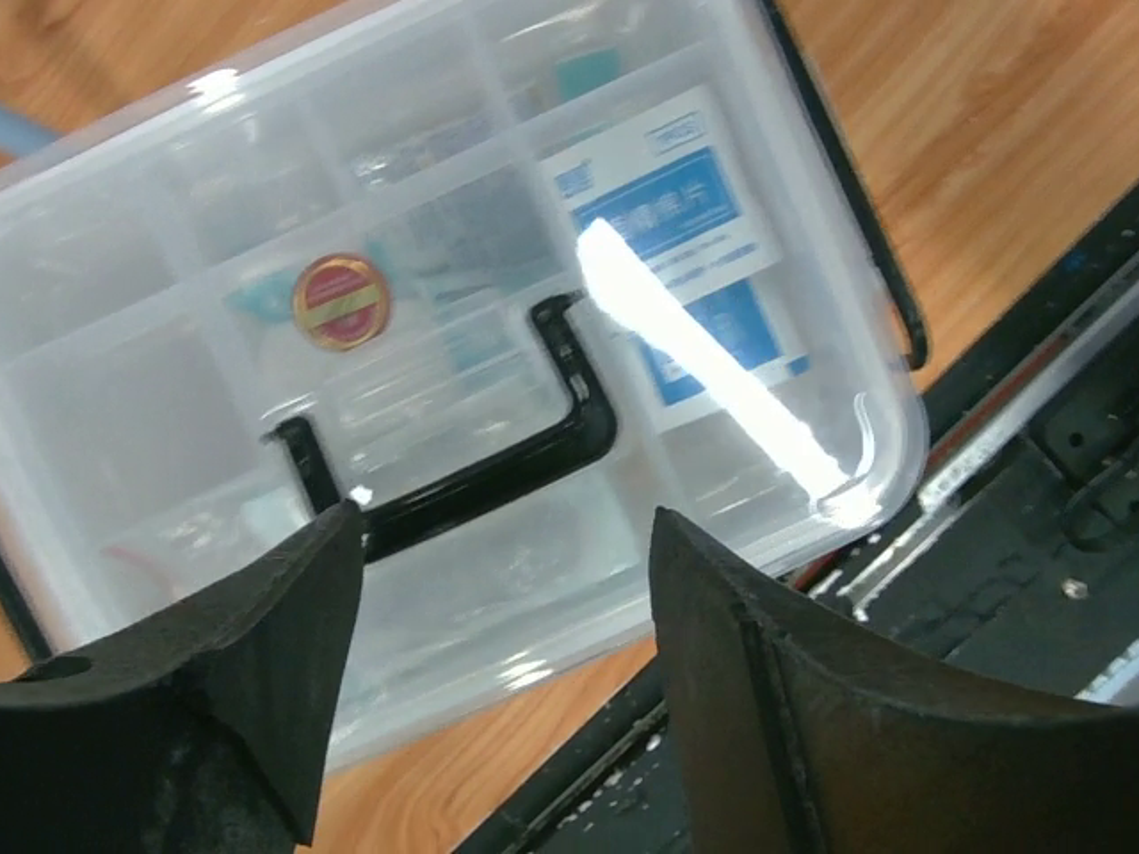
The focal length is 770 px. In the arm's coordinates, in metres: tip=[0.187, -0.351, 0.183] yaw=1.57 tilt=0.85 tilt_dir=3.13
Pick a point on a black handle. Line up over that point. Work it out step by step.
Black handle: pixel (520, 470)
Where the gripper would land: (501, 501)
Offset right in the picture ≈ 0.005 m
Offset up in the picture ≈ 0.007 m
Picture right, in the arm's axes = (cos(yaw), sin(yaw)) = (cos(1.57), sin(1.57)) = (0.001, 1.000)
Picture up, in the arm's axes = (-sin(yaw), cos(yaw)) = (-1.000, 0.001)
Move = offset right × picture right + offset up × picture up = 0.005 × (0.001, 1.000) + 0.007 × (-1.000, 0.001) = (-0.007, 0.005) m
Goal = tip + move = (0.187, -0.351) + (-0.007, 0.005) = (0.180, -0.346) m
Length of the move = √((-0.007)² + 0.005²) = 0.009 m
Lined up already (within 0.02 m)? 0.009 < 0.02, so yes
